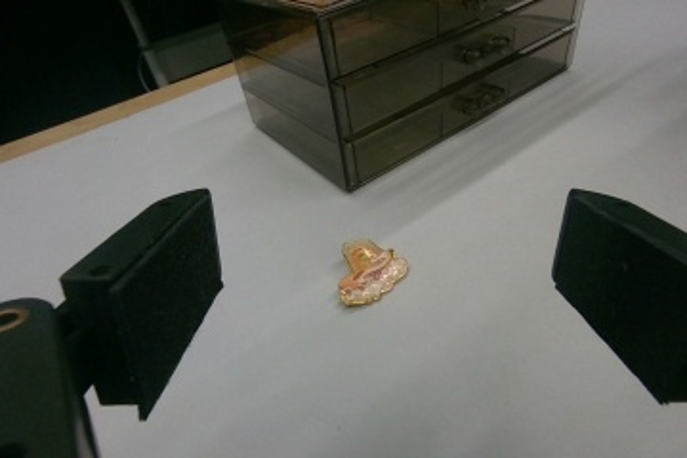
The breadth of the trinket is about 3 centimeters.
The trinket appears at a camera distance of 20 centimeters.
